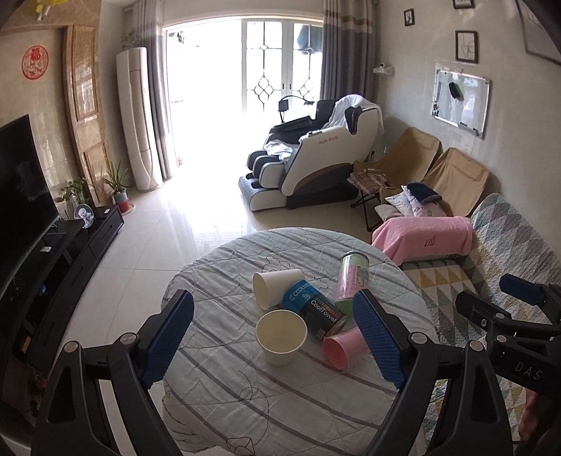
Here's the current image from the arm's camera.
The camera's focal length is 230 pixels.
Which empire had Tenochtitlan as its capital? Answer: Tenochtitlan was the capital of the Aztec Empire.
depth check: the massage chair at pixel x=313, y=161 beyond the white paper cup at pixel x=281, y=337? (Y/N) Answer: Y
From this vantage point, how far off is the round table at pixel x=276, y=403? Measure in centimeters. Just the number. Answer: 27.1
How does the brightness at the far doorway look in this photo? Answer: Overexposed, washed out to white
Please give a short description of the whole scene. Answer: A robot's grippers reach toward a round, cloth-covered table holding a few cups and cans in a living room. A sofa and folding chairs stand on the right, and a television sits on a dark cabinet on the left. At the back, a massage chair stands near a bright glass door with grey curtains.
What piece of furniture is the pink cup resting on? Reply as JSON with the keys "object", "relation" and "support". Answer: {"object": "pink cup", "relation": "on", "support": "round table"}
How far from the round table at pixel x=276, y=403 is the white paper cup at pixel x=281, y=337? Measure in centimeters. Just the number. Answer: 11.2
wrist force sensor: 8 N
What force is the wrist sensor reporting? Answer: 8 N
